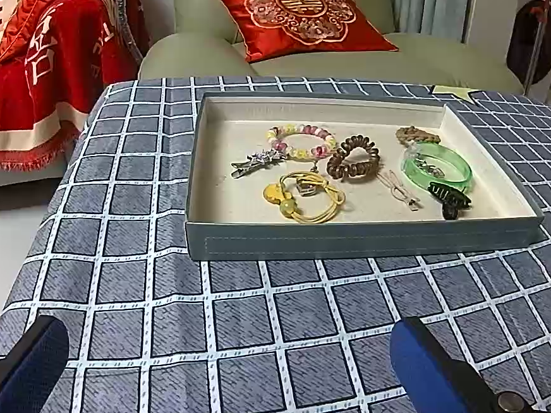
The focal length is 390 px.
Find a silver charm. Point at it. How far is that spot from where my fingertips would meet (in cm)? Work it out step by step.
Where the fingertips would meet: pixel (227, 308), depth ≈ 13.1 cm
Silver charm: pixel (264, 158), depth ≈ 34.3 cm
Ahead = object depth - fingertip depth = 34.3 - 13.1 = 21.2 cm
Right of the fingertips ≈ 3.2 cm
Down from the fingertips ≈ -7.7 cm
Total distance = √(ahead² + right² + down²) = √(21.2² + 3.2² + (-7.7)²) = 22.8 cm
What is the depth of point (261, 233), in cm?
24.8
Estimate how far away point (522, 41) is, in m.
1.328
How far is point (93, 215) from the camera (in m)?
0.301
